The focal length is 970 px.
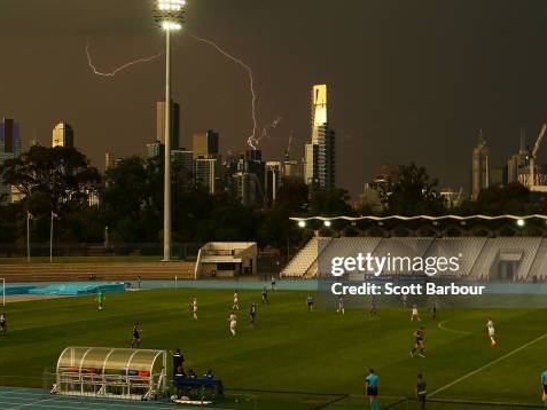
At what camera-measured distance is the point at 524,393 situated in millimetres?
36975

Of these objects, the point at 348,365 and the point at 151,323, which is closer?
the point at 348,365

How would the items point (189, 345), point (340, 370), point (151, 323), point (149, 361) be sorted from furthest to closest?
point (151, 323) → point (189, 345) → point (340, 370) → point (149, 361)

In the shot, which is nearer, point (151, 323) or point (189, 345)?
point (189, 345)

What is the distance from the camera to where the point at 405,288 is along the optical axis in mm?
74963

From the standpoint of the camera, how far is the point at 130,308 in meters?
76.3

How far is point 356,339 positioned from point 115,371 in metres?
21.1

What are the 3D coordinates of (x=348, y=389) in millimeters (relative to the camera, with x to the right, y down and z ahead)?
(2933, 7291, 38189)

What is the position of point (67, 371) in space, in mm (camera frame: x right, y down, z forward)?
(-7904, 6391, 36946)

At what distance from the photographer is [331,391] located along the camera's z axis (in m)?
37.9

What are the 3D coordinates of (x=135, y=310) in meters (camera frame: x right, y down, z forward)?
(-10.58, 8.16, 74.31)

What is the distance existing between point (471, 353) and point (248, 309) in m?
28.5

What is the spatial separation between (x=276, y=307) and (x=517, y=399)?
41.7m

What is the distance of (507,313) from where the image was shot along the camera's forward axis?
236 feet

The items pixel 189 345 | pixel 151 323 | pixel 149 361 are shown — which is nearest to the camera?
pixel 149 361

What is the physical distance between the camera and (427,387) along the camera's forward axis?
3841 centimetres

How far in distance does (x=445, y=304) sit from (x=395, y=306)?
13.9 ft

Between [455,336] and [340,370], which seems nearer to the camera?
[340,370]

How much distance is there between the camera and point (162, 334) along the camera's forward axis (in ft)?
188

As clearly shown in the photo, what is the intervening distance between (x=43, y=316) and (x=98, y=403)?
3549 centimetres

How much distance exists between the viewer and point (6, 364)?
4526cm

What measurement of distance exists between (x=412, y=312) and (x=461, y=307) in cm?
884

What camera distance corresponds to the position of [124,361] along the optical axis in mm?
36397
